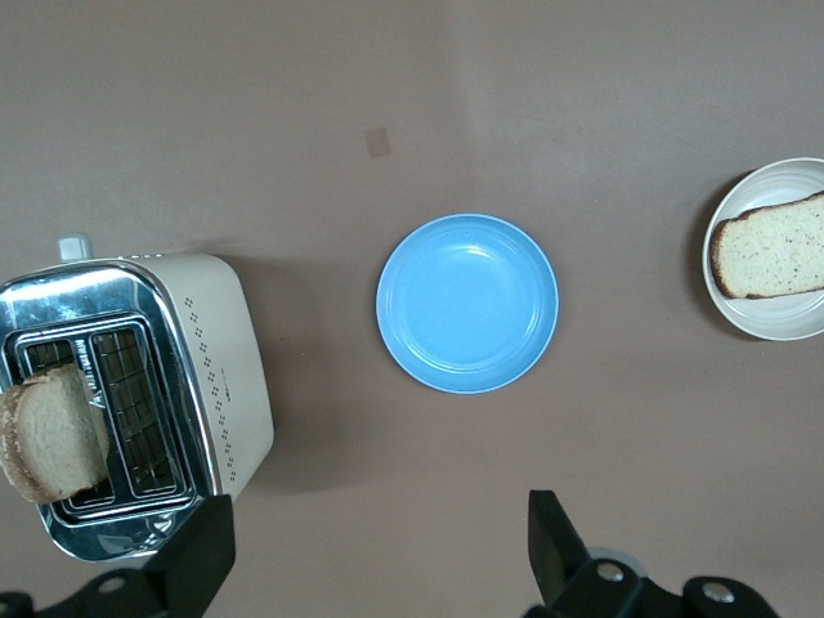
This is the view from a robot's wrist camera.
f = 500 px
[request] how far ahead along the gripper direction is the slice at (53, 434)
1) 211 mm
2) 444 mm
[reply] 1)
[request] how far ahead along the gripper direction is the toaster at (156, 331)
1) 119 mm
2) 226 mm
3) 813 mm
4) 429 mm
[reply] 2)
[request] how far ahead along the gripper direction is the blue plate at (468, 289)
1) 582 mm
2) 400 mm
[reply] 2)
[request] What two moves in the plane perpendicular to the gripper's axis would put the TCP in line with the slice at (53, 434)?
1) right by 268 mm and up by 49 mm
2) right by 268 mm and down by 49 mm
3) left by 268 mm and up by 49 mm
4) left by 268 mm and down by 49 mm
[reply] 4)
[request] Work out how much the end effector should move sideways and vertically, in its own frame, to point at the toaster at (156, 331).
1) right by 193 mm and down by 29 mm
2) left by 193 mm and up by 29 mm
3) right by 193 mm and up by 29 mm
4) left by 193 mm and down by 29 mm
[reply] 2)
